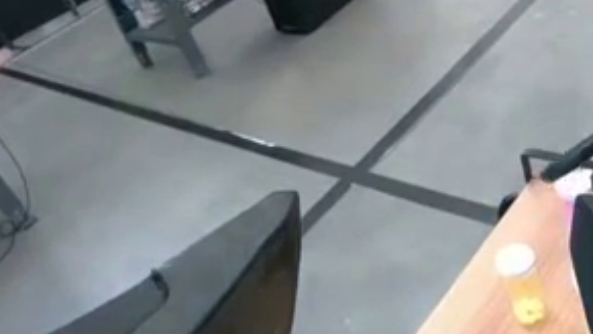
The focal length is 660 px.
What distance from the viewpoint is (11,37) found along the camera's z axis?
16.970ft

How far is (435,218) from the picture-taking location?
210.1 centimetres

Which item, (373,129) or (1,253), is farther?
(1,253)

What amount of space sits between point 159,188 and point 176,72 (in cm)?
113.3

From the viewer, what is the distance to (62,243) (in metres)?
2.834

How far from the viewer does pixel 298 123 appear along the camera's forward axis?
9.572 feet

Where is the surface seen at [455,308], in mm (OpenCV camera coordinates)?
(125, 111, 515)

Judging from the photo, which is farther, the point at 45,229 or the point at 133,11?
the point at 133,11

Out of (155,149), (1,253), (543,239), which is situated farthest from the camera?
(155,149)

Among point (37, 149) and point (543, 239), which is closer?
point (543, 239)

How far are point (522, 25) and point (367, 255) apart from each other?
4.690 feet

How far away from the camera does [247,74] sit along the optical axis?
3.485 meters

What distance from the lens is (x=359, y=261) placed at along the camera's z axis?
6.851 feet

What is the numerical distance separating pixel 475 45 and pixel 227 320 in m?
2.962

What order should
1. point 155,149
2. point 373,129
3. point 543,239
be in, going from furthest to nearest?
point 155,149 → point 373,129 → point 543,239

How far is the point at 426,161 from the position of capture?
2354 millimetres

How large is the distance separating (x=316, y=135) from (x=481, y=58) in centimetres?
78.8

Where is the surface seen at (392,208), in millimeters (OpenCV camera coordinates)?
(328, 140, 2231)

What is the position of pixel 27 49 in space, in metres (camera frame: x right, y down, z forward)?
(-2.007, -0.897, 5.240)

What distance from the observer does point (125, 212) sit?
2.848m

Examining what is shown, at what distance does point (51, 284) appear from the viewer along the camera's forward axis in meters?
2.624

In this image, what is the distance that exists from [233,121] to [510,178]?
1457 mm

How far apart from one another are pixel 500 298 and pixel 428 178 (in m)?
1.807
